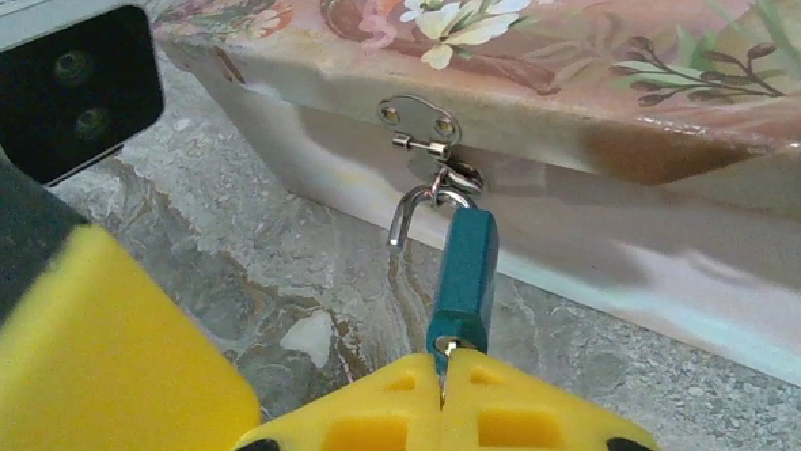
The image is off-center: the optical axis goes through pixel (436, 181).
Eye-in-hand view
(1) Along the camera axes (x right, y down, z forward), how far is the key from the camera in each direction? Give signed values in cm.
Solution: (0.1, 3.0, 8.7)
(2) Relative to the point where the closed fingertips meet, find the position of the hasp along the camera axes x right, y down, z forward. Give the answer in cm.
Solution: (-0.4, -5.0, 2.7)
